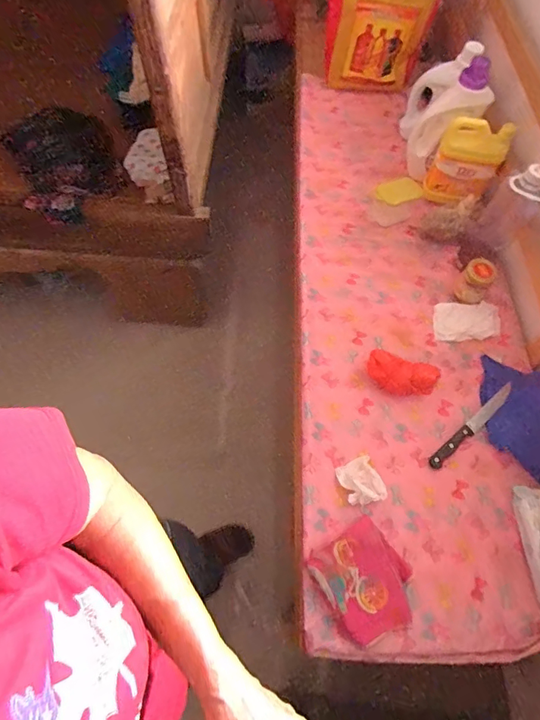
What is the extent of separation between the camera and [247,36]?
168.6 cm

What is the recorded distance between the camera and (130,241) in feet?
3.657

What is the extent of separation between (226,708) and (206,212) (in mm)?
945

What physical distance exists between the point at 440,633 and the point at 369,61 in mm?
1409

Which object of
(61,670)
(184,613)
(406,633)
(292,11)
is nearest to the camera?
(61,670)

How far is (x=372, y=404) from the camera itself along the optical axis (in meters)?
0.862

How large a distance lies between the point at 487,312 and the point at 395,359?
0.277m

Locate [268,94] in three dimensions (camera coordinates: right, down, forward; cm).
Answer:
(-0.3, -105.1, 169.5)

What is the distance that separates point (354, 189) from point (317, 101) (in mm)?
381

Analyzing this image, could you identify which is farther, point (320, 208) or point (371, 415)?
point (320, 208)

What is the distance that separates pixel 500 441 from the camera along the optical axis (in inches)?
33.03

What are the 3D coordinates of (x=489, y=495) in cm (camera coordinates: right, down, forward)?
(39.2, 23.9, 79.8)

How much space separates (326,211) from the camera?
3.644 feet

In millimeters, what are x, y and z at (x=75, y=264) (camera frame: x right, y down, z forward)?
(-503, -252, 1158)

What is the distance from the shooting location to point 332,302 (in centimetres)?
99.3

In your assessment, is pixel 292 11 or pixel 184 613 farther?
pixel 292 11

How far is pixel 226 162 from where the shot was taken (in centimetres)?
132.4

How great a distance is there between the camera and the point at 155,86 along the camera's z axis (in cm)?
79.0

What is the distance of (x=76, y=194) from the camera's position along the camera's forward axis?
1.081 meters

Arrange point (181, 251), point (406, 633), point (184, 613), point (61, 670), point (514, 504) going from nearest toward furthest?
point (61, 670)
point (184, 613)
point (406, 633)
point (514, 504)
point (181, 251)

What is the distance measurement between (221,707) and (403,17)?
1.489m

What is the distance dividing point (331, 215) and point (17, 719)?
3.500 ft

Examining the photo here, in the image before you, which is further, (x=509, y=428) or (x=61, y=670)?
(x=509, y=428)
